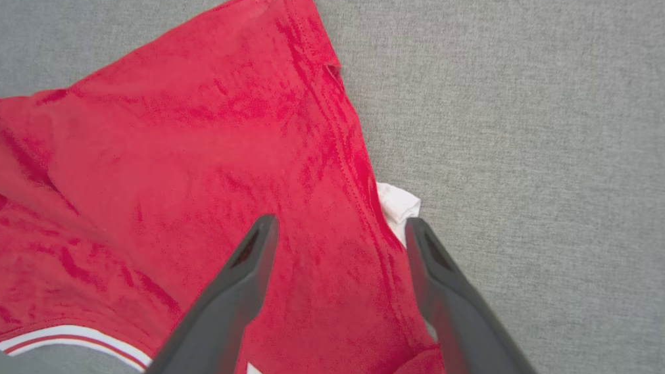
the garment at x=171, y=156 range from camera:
18.9 cm.
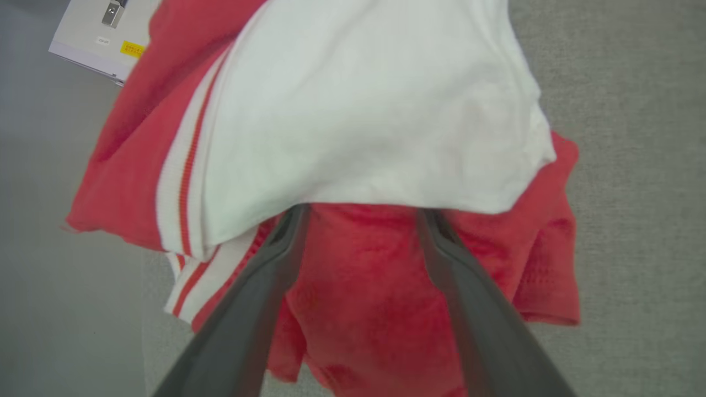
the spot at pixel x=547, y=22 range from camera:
11.9 cm.
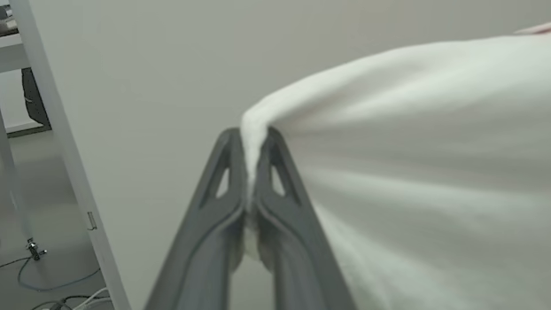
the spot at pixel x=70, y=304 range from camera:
105.7 cm.
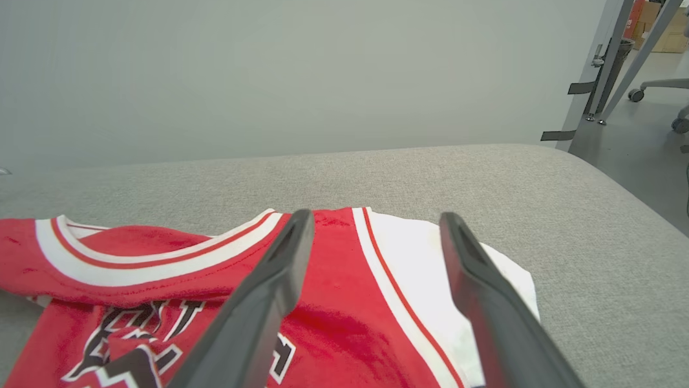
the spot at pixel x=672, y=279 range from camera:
20.9 cm.
